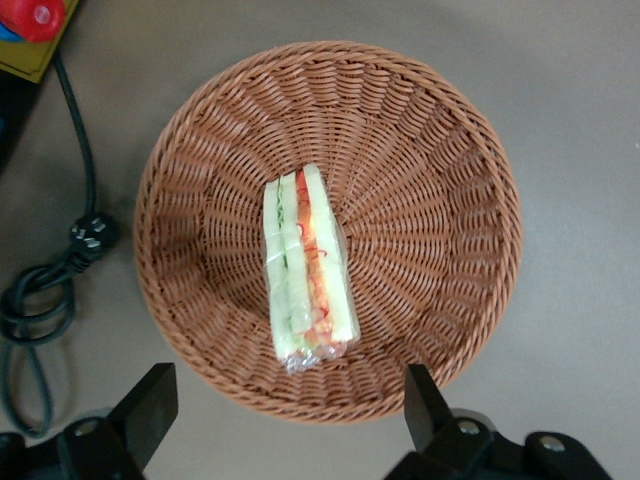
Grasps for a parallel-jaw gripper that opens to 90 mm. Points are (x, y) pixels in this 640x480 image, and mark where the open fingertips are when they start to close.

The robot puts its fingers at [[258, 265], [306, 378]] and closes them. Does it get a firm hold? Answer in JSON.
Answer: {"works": true}

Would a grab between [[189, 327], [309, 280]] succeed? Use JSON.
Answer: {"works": false, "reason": "finger_hits_object"}

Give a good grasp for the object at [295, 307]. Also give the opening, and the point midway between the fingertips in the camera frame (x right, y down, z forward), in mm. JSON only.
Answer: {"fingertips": [[243, 299], [372, 274]], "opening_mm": 87, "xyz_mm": [-10, 28, 255]}

